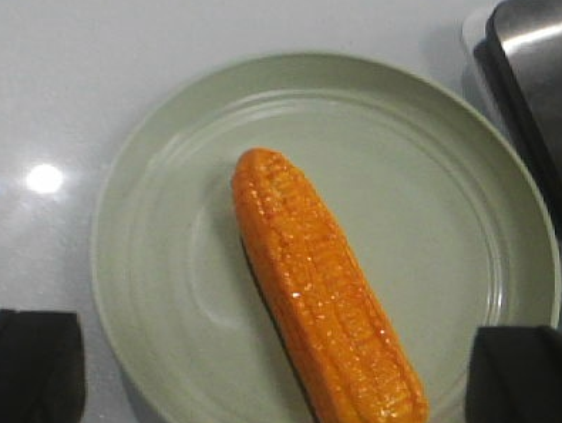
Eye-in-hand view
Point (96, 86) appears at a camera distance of fourteen inches.
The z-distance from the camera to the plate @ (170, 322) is eleven inches.
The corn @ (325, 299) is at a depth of eleven inches.
